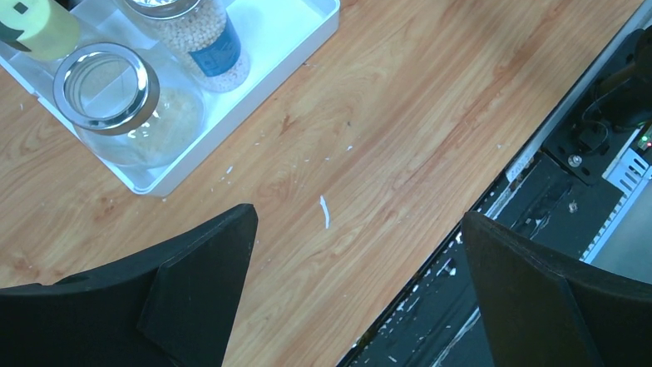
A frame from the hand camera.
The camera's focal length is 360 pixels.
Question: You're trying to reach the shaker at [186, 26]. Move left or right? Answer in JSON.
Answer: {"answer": "left"}

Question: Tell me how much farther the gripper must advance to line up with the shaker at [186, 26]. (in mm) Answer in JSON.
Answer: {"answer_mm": 165}

